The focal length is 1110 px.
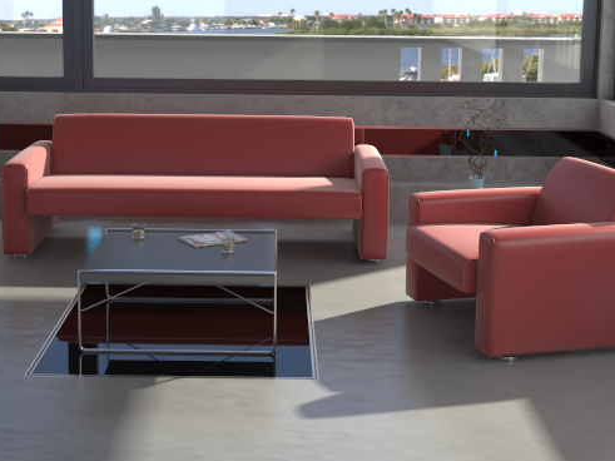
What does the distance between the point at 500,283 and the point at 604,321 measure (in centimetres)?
64

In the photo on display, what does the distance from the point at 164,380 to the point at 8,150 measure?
13.7 feet

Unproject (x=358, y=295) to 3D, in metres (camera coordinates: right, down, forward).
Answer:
(0.31, 0.39, 6.87)

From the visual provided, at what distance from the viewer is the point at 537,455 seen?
4.68 meters

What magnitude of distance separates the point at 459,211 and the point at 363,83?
2.69 meters

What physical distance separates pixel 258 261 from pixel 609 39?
14.1 feet

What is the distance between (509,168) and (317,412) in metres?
4.52

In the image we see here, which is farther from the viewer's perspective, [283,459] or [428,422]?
[428,422]

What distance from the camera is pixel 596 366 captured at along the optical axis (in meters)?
5.73

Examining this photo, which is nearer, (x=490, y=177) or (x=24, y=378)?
(x=24, y=378)

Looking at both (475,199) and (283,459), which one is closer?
(283,459)

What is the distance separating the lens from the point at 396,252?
26.0 ft

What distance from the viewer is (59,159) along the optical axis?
809 centimetres

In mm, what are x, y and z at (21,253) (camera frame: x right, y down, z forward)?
(-1932, 156, 7495)

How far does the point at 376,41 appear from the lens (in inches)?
353

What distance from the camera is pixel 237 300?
6689 millimetres

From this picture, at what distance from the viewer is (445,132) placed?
901cm

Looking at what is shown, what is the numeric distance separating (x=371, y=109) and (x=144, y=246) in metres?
3.25

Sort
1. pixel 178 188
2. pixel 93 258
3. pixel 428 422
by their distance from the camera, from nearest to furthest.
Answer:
pixel 428 422, pixel 93 258, pixel 178 188

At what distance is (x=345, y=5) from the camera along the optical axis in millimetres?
8897

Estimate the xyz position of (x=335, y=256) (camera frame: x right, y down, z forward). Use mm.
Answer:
(190, 175, 7781)

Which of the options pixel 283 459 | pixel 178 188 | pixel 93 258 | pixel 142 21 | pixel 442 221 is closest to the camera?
pixel 283 459

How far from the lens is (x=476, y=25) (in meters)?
8.96
